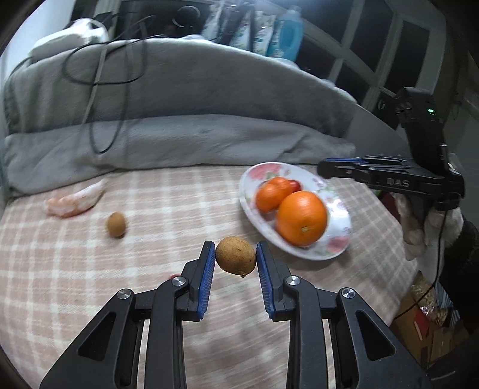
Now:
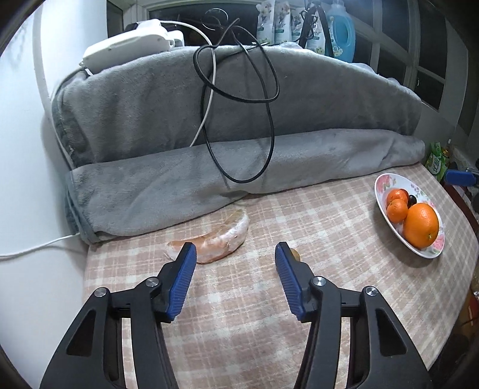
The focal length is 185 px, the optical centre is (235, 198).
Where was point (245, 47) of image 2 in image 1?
[130, 41]
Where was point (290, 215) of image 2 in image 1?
[143, 189]
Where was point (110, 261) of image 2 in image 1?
[14, 212]
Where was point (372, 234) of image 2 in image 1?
[232, 220]
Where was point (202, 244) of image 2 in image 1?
[60, 200]
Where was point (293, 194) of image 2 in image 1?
[157, 173]
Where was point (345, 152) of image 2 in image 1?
[225, 137]
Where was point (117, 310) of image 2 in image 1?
on the gripper
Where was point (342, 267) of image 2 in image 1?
[174, 245]
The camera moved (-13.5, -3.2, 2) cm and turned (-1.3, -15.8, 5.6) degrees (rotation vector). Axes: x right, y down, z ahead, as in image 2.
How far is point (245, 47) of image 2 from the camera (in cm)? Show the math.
In image 1: (130, 41)
Lens distortion: too large to triangulate
Estimated depth ≈ 16.9 cm
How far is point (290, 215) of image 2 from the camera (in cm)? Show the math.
In image 1: (143, 189)
Lens distortion: too large to triangulate
Estimated depth ≈ 23.9 cm
